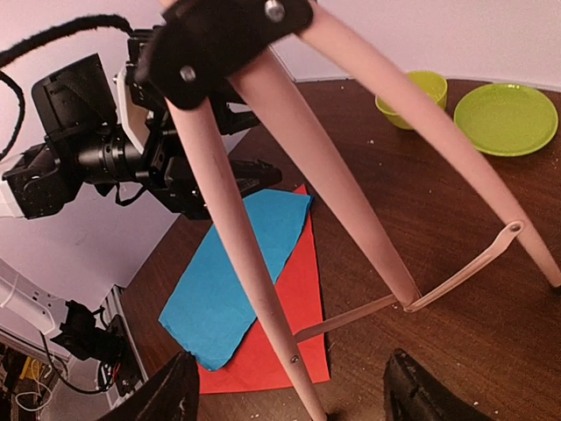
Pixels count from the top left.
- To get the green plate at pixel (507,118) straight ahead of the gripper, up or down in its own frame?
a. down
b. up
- b
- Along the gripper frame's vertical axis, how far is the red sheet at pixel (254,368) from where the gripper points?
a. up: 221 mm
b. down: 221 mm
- b
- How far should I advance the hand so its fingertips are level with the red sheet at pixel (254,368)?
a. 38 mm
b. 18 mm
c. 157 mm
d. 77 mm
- c
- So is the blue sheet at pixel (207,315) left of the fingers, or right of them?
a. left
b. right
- a
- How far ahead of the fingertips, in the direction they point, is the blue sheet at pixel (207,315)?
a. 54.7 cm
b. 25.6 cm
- b
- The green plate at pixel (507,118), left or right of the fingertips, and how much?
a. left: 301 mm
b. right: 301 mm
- b
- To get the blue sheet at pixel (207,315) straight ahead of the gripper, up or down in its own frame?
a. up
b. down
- b
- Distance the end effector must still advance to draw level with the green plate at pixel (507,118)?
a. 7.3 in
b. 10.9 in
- b
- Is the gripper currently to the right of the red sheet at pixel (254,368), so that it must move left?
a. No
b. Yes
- b
